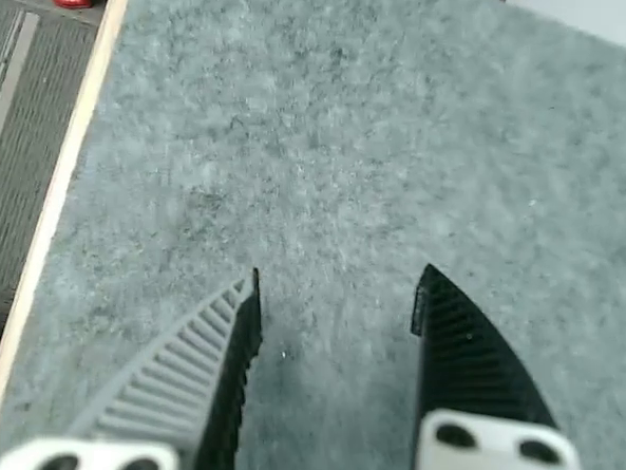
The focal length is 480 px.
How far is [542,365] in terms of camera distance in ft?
0.611

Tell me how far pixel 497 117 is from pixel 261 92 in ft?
0.320

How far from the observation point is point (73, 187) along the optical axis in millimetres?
157

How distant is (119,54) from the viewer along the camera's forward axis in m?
0.167

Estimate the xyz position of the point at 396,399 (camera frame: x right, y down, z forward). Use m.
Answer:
(0.030, 0.059, 0.172)

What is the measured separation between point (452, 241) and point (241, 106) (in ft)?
0.311

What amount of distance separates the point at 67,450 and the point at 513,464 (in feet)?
0.219

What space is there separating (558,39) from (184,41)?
6.29 inches

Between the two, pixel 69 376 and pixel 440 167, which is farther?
pixel 440 167

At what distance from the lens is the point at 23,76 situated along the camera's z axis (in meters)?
0.923

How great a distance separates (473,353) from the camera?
9.7cm

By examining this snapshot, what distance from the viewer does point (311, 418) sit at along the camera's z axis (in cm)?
16.5

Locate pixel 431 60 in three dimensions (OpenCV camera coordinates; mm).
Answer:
(48, -70, 192)

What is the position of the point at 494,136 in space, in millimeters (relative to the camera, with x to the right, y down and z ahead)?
(74, -40, 195)

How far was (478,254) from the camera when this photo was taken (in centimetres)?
18.7

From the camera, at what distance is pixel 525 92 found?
202mm

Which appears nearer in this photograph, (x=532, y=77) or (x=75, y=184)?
(x=75, y=184)

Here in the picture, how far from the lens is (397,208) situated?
18.1 centimetres

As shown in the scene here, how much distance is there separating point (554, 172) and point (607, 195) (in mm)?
27

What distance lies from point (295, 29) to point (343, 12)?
2.2 cm
